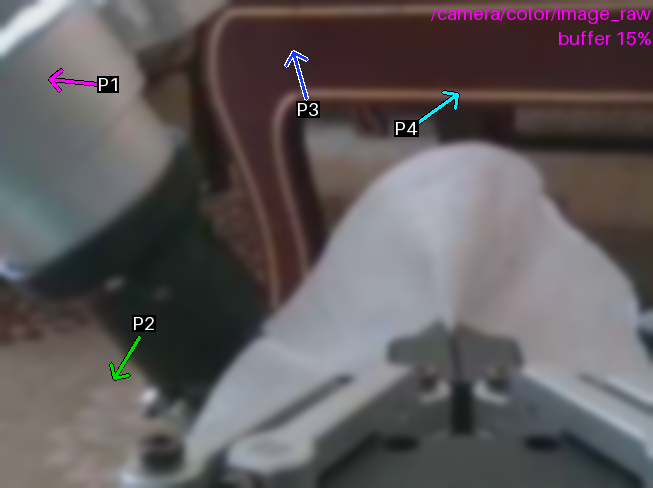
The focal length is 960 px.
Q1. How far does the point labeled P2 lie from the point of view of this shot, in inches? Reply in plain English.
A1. It's about 44.6 inches away.

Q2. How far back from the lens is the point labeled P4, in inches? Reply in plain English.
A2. Around 38.7 inches.

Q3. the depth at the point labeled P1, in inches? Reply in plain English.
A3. The camera is 10.7 inches from the point labeled P1.

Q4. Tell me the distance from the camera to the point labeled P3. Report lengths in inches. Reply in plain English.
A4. It's about 41.1 inches away.

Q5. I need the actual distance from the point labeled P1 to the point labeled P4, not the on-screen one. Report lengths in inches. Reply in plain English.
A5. The distance is about 29.5 inches.

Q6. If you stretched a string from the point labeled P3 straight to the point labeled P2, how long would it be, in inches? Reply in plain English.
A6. Around 16.6 inches, point to point.

